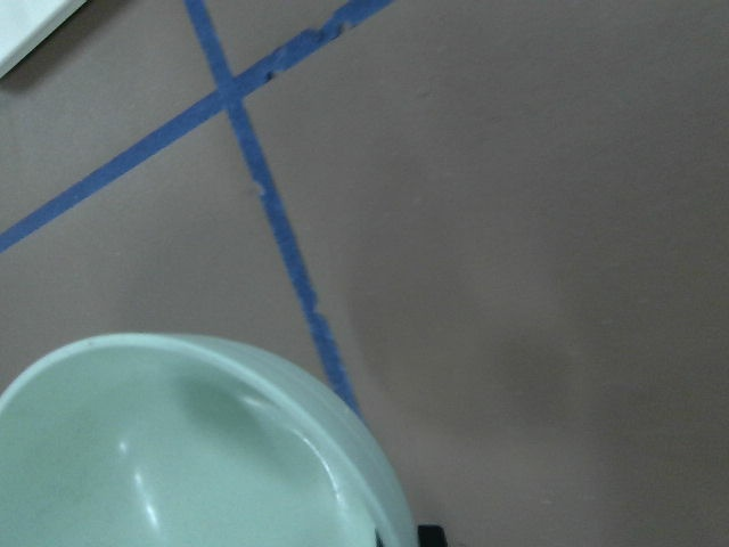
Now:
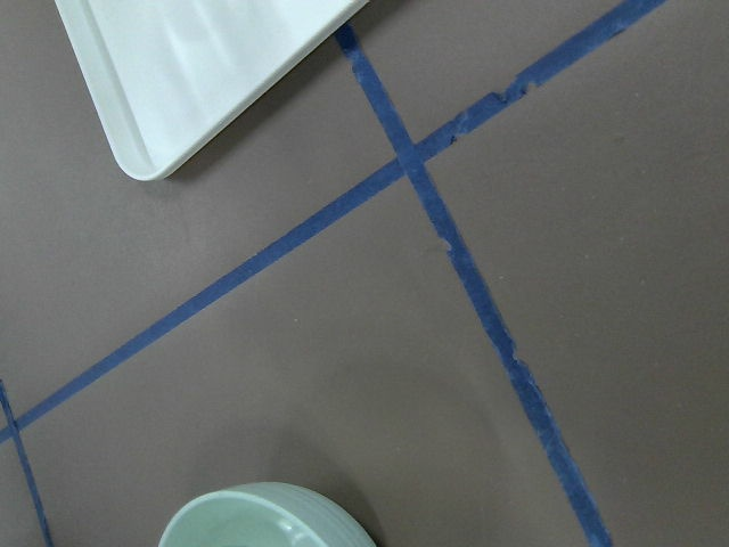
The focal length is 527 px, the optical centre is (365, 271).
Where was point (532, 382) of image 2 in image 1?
[328, 335]
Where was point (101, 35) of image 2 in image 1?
out of view
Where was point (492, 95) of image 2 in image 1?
[309, 31]
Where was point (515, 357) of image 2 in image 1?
[316, 310]
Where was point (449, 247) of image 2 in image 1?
[262, 192]
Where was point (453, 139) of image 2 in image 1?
[270, 76]
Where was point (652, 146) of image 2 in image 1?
[451, 106]
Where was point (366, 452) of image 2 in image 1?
hidden
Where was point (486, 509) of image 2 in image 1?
hidden
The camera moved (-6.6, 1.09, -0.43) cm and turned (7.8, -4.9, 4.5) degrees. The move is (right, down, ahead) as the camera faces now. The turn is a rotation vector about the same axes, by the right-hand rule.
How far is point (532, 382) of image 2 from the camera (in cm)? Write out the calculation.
Same point in image 1: (328, 335)
Lens distortion: small
Without the rotation = (328, 335) rotated by (-7.8, 4.9, -4.5) degrees = (381, 410)
Disparity in x = 381 - 532 = -151 px
Pixels from centre = 381 - 365 = 16 px
Depth = (focal length * move right - pixels from centre * move ahead) / disparity = (527 * (-6.6) - 16 * (-0.43)) / (-151) = (-3478.2 - (-6.88)) / (-151) = -3471.32 / (-151) = 23.0 cm
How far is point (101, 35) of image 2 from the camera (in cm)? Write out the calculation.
Same point in image 1: out of view, so can't triangulate
Estimated depth ≈ 35.0 cm
